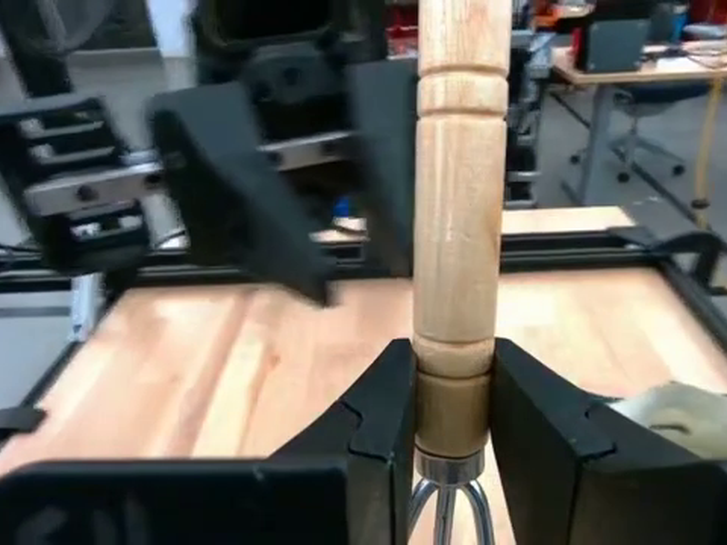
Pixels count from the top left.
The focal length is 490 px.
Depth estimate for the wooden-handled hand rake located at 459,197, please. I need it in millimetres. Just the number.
90
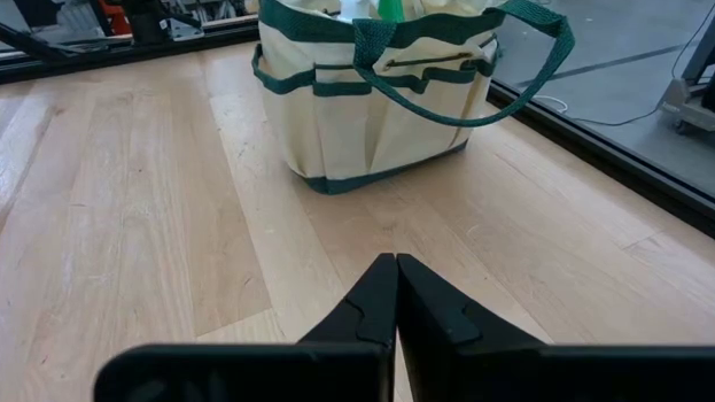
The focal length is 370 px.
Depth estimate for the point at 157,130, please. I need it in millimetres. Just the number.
421
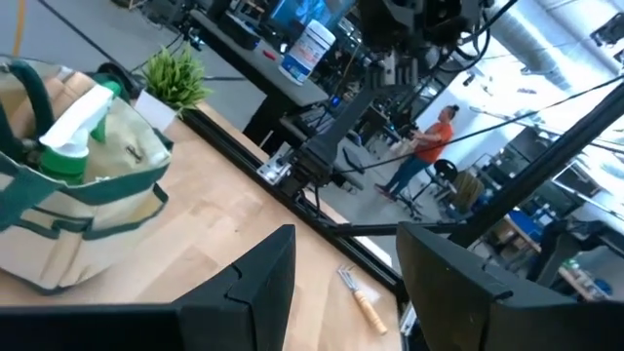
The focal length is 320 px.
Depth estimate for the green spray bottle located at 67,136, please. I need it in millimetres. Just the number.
246
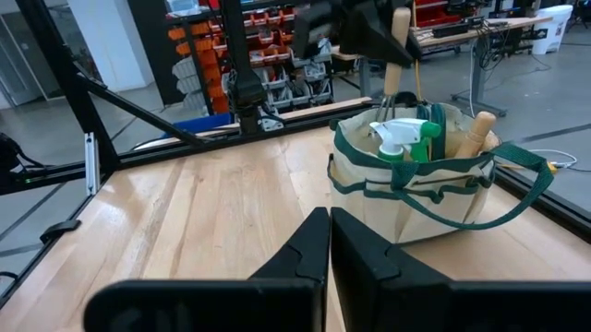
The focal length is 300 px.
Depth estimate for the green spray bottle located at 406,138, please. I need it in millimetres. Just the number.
327
